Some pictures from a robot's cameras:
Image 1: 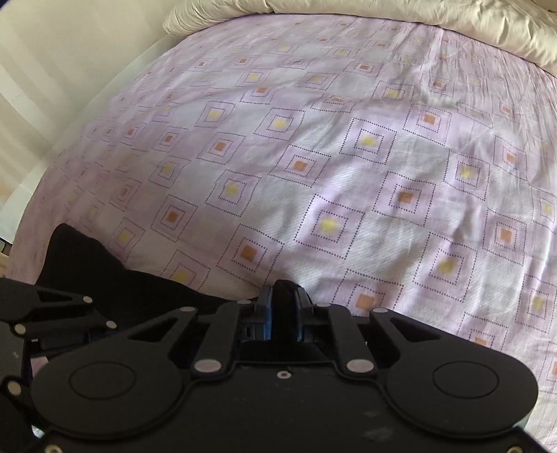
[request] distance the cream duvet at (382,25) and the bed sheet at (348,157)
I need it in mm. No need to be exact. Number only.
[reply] 314
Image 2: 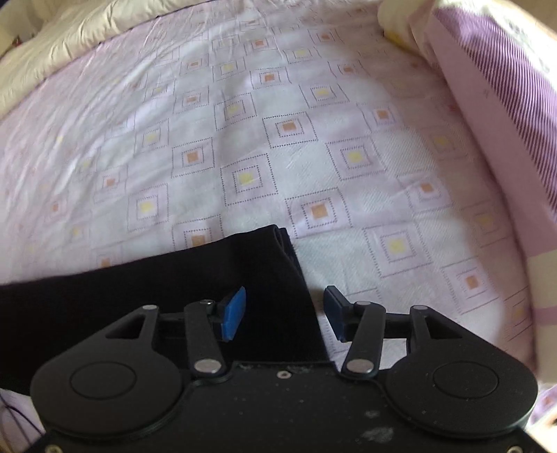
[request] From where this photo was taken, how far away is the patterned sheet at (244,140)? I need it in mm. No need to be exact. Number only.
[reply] 208
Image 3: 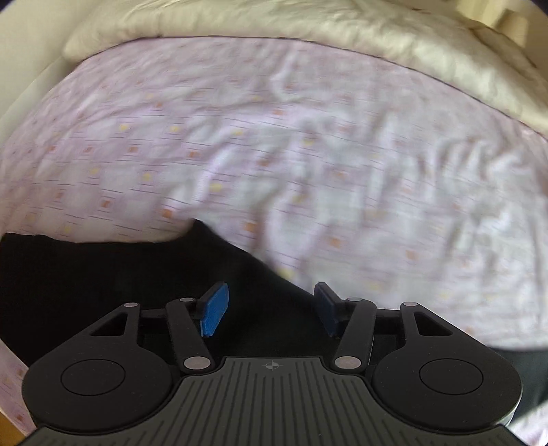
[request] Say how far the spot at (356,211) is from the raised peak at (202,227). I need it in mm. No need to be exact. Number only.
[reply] 160
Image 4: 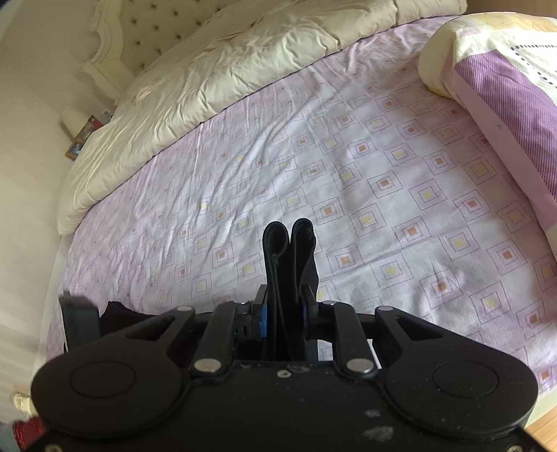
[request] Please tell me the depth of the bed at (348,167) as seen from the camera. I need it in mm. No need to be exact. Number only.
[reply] 381
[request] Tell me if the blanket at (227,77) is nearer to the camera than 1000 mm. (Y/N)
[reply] Y
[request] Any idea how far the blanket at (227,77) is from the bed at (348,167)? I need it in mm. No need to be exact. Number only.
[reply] 460
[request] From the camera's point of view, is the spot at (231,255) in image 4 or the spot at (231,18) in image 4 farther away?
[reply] spot at (231,18) in image 4
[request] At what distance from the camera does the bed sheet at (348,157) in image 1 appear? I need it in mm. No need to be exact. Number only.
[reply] 193
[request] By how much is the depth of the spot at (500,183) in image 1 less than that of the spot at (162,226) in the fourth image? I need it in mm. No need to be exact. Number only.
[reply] 340
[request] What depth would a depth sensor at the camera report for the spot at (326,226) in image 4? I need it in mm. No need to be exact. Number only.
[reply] 349
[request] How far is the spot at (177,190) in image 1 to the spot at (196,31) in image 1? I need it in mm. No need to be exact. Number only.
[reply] 553
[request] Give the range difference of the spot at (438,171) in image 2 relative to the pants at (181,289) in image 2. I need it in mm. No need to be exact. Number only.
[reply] 41
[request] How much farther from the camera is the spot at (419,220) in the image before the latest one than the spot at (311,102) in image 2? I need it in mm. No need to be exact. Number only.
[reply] 38
